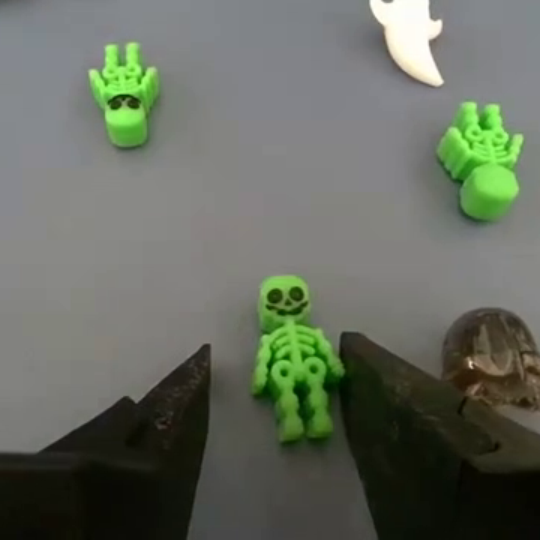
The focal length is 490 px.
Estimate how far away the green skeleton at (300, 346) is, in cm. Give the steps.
True size ≈ 3.4 cm
Edges: (293, 439), (305, 284)
Apparent size = sqrt((305 - 293)^2 + (439 - 284)^2) = 155 px
Depth = focal length * true size / apparent size = 490 * 3.4 / 155 = 10.7 cm
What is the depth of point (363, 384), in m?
0.087
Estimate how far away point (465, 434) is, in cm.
6.3
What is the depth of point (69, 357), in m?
0.111
